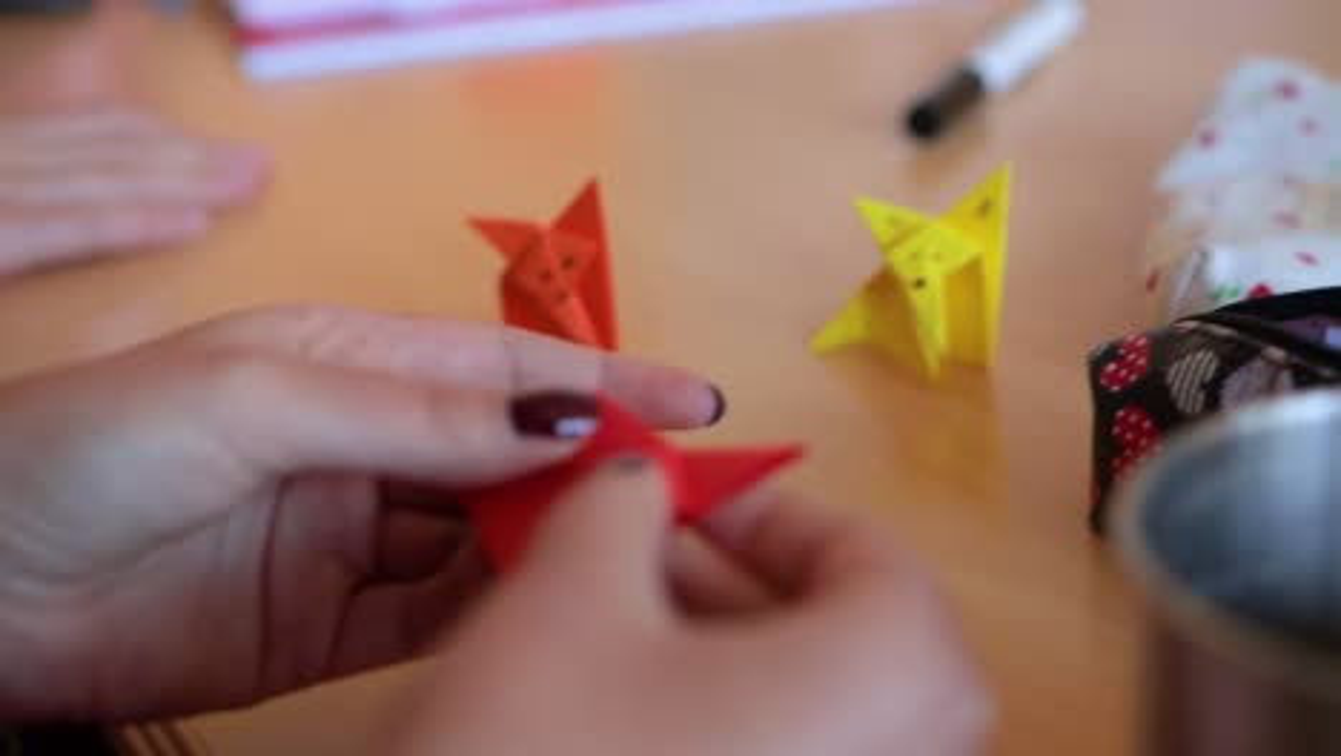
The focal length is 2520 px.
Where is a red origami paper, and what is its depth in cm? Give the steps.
Location: (611, 442)
Edges: (468, 511), (798, 448)
Apparent span = sqrt((798 - 468)^2 + (511 - 448)^2) = 336 px
Real span ≈ 5.5 cm
Depth = focal length * real span / apparent span = 2520 * 5.5 / 336 = 41.2 cm
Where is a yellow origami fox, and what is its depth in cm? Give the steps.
Location: (932, 282)
Edges: (878, 347), (1010, 167)
Apparent span = sqrt((1010 - 878)^2 + (347 - 167)^2) = 223 px
Real span ≈ 4.4 cm
Depth = focal length * real span / apparent span = 2520 * 4.4 / 223 = 49.7 cm
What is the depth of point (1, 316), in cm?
56.7
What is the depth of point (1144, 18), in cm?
64.3
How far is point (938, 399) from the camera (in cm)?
48.8
